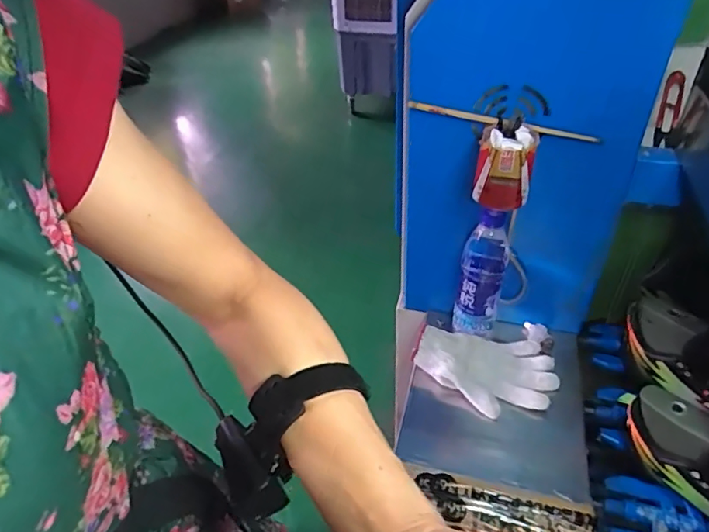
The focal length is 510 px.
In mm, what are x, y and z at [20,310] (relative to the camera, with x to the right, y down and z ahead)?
(-130, 17, 200)

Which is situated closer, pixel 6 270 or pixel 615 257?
pixel 6 270

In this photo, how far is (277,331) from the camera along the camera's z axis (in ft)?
1.145

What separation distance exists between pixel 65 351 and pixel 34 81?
113mm

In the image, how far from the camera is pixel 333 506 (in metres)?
0.295

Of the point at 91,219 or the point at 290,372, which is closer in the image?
the point at 91,219

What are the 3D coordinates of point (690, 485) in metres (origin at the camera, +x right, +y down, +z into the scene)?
(0.379, 0.247, 0.580)

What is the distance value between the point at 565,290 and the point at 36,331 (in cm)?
70.3

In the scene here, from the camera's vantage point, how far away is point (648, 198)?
641 millimetres

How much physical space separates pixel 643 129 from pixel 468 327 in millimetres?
363

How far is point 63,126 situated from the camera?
229 mm

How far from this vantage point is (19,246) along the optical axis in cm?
19.9

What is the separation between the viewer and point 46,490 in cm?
20.1

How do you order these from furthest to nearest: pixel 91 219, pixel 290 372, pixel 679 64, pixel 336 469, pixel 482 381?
pixel 482 381 > pixel 679 64 > pixel 290 372 > pixel 336 469 > pixel 91 219

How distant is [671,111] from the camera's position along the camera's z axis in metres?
0.601

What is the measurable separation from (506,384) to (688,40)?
0.465m

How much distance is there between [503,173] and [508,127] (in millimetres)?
60

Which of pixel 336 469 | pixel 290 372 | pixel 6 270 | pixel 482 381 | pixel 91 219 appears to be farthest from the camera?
pixel 482 381

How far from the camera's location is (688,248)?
2.370 feet

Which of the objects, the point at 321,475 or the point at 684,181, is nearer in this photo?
the point at 321,475

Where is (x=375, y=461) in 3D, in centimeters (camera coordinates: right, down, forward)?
(1.2, 11.3, 29.8)

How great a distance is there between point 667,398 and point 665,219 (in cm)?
25.3

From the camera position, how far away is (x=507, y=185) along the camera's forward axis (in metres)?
0.606
